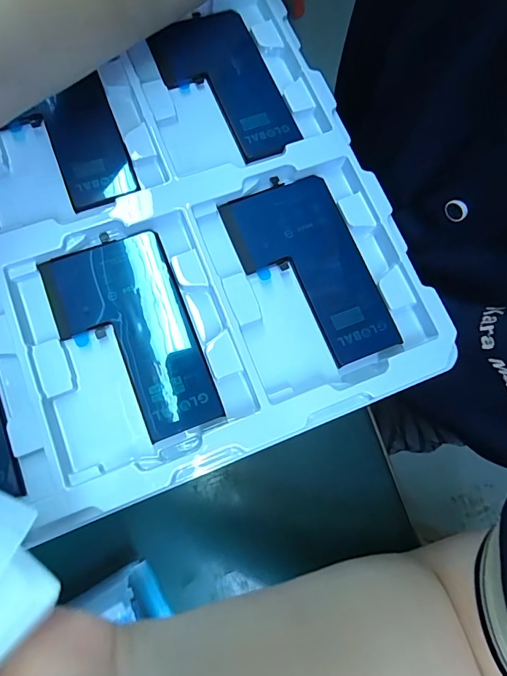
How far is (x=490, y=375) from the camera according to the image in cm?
22.8

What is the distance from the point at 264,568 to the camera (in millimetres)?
313

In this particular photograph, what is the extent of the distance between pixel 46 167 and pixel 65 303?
0.086 m

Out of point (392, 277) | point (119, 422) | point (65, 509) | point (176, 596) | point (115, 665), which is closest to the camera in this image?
point (115, 665)

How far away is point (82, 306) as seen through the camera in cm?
21.8

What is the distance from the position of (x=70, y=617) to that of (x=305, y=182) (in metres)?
0.229

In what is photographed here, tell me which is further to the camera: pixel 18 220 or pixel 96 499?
pixel 18 220

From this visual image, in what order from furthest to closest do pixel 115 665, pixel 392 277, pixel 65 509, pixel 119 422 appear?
pixel 392 277, pixel 119 422, pixel 65 509, pixel 115 665

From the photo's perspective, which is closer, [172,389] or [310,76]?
[172,389]

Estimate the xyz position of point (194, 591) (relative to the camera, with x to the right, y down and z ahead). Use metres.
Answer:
(-0.042, 0.177, 0.302)

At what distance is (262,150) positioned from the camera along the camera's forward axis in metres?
0.248

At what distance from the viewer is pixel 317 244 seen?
0.774ft

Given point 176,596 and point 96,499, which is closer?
point 96,499

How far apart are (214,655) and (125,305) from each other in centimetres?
15.6

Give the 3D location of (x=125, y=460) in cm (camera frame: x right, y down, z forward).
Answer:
(-6.4, 6.1, 21.0)

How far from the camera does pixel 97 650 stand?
13.3cm

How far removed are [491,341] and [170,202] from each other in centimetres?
18.1

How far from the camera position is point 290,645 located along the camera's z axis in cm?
18.1

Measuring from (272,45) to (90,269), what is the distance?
187mm

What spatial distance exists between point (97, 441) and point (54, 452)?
0.021 m

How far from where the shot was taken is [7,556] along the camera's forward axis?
12.6 cm

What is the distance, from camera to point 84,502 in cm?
19.4

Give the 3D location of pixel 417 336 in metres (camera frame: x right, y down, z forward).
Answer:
(0.091, -0.001, 0.238)
